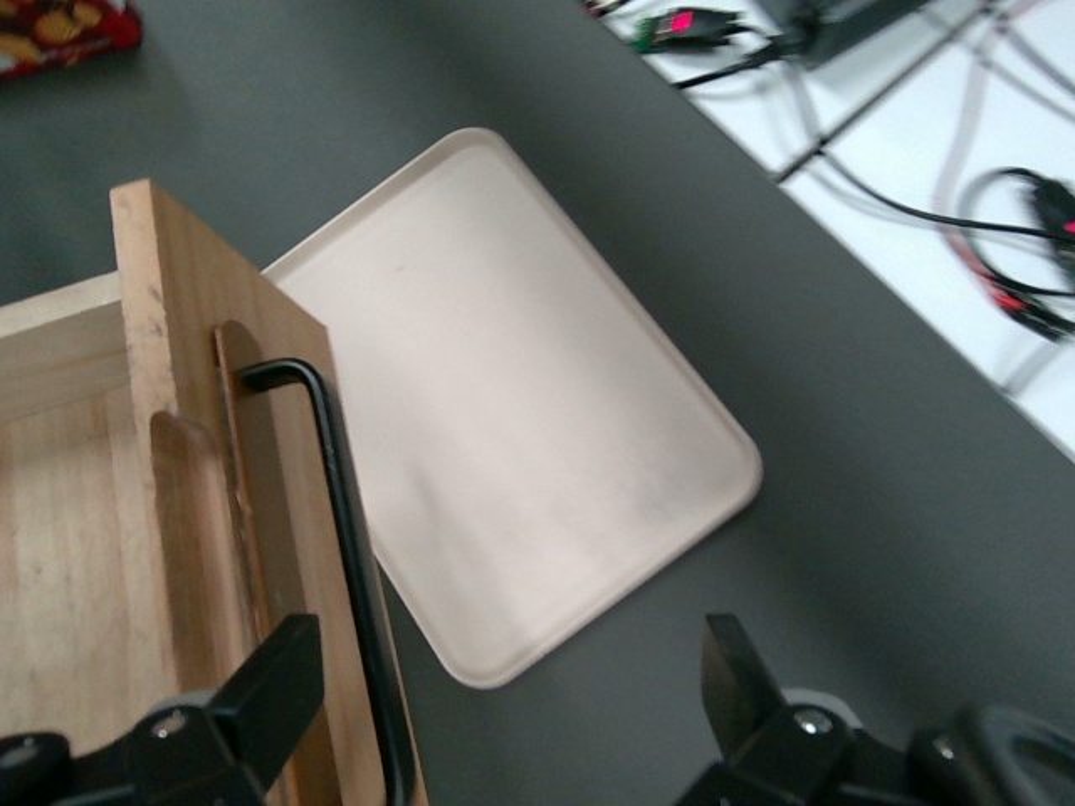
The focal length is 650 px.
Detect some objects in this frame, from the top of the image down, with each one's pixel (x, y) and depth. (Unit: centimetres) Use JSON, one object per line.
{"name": "beige rectangular tray", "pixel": [531, 449], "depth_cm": 49.2}
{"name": "wooden drawer box", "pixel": [138, 570], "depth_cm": 26.9}

